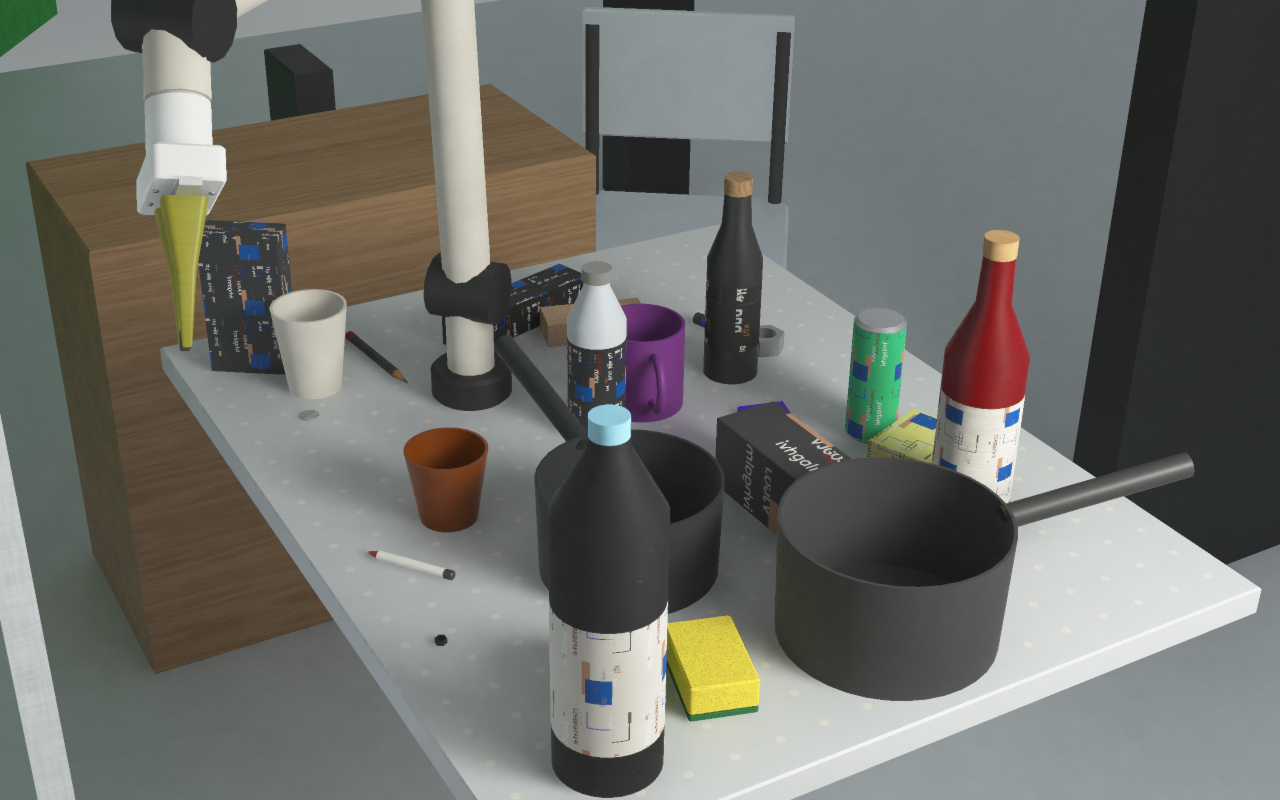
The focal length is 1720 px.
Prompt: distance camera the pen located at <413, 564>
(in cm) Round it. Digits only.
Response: 157

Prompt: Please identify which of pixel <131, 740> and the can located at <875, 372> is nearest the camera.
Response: can located at <875, 372>

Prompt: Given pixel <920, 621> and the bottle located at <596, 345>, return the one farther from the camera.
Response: bottle located at <596, 345>

